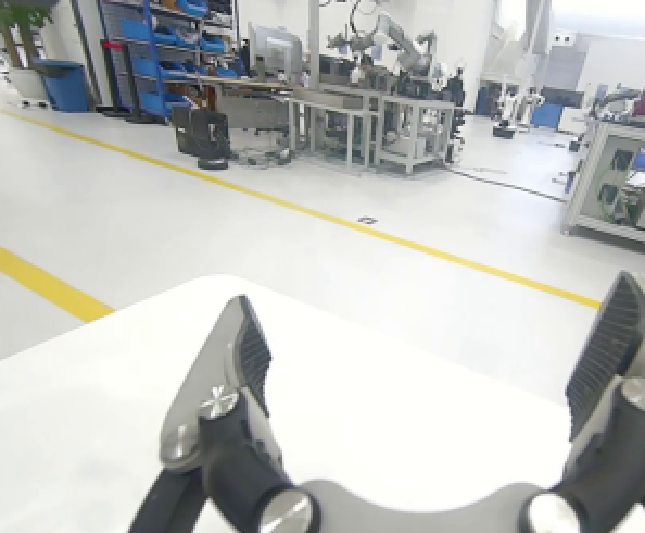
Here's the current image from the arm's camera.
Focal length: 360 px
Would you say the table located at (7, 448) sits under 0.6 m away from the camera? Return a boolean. True
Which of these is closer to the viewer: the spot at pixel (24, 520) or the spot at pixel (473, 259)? The spot at pixel (24, 520).
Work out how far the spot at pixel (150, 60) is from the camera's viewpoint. 4.71 m.
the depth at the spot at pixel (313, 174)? 3.72 m.
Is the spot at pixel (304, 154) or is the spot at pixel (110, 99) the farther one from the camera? The spot at pixel (110, 99).
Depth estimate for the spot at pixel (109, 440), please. 0.38 m.
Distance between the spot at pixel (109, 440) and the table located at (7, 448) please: 0.07 m.
